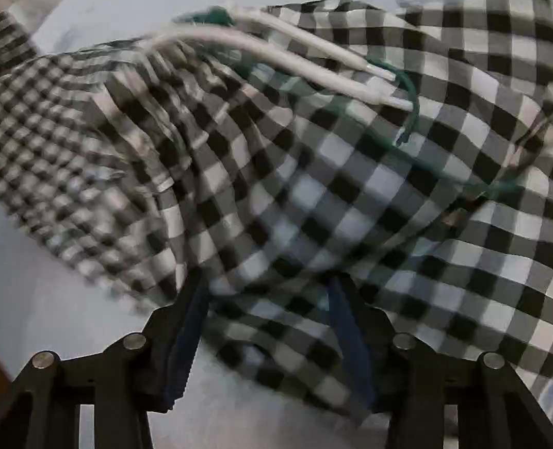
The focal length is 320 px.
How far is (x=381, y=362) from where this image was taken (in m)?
0.076

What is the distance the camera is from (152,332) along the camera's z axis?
8.7 centimetres

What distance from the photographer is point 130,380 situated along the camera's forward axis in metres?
0.067

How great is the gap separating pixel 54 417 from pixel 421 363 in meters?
0.091

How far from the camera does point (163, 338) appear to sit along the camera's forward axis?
0.271ft

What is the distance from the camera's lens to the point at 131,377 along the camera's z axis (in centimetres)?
6.8

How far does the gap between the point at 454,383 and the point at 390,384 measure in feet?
0.059

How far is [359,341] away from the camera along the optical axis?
8.5 cm

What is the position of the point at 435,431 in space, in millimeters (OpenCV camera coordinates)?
(33, 43, 50)

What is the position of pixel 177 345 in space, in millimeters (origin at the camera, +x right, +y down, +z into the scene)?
(-28, 35, 83)

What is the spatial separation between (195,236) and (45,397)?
0.098m

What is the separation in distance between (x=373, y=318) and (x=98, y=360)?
0.081 metres

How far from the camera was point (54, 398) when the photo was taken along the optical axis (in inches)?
2.28

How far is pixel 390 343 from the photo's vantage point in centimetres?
8.0
